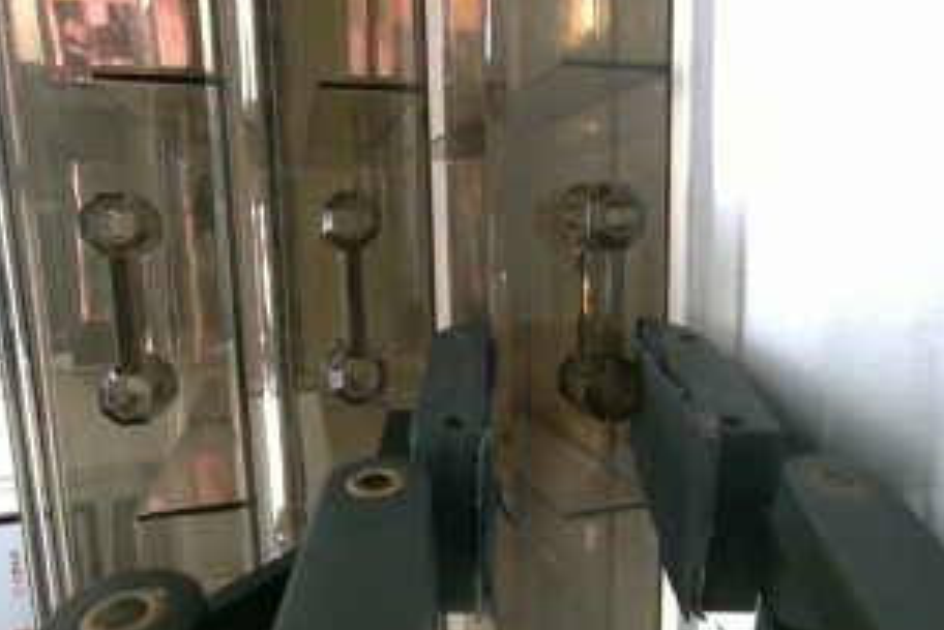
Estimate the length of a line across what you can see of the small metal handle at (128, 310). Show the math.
True size ≈ 3.4 cm
Edge pixels: (119, 195), (137, 424)
Apparent size = √((137 − 119)² + (424 − 195)²) = 230 px
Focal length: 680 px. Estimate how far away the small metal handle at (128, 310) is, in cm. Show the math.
Distance = focal length × true size / apparent size = 680 × 3.4 / 230 = 10.1 cm
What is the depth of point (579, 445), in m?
0.099
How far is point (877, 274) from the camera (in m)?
0.079
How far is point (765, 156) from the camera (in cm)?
9.4
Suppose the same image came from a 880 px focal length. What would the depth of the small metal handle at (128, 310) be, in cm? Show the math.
Distance = focal length × true size / apparent size = 880 × 3.4 / 230 = 13.0 cm
